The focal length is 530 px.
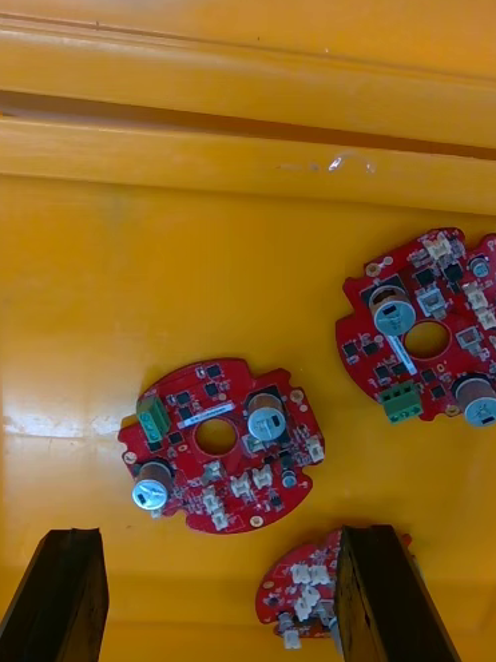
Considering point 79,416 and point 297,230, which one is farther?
point 79,416

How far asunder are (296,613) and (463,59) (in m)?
0.28

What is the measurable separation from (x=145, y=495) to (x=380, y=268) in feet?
0.49

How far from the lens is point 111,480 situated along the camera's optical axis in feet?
0.87

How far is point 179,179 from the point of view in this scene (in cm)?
14.1

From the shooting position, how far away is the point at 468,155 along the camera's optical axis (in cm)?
14.4

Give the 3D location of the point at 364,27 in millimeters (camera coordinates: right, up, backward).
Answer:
(42, 109, -182)

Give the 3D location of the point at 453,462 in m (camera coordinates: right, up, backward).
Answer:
(0.104, -0.066, -0.275)

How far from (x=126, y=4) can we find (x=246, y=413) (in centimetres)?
17.3

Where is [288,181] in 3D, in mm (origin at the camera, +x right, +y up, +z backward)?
(11, 41, -143)

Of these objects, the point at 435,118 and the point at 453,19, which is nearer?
the point at 435,118

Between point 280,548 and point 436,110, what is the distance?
24.0 cm

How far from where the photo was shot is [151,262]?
0.22 m

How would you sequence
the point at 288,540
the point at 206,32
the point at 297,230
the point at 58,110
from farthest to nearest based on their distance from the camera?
the point at 288,540
the point at 297,230
the point at 206,32
the point at 58,110

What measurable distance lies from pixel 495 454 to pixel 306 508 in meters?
0.10

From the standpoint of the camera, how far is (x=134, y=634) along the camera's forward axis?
1.016 feet

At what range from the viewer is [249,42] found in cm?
18.1

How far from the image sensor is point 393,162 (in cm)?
14.1

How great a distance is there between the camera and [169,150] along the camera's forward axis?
0.14 metres

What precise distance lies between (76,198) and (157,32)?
0.225ft

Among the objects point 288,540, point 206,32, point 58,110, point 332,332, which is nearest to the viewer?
point 58,110

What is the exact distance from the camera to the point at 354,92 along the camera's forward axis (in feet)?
0.43

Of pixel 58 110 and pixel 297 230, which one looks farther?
pixel 297 230
